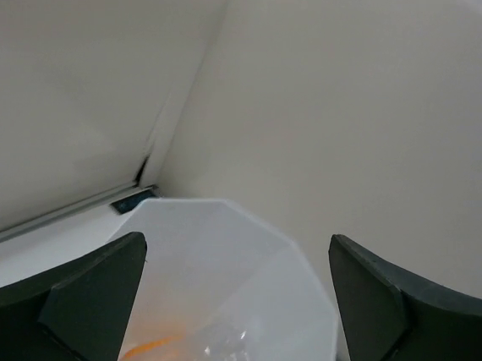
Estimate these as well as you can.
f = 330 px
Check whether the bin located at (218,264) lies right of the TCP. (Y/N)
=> N.
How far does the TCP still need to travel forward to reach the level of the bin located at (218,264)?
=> 11.2 centimeters.
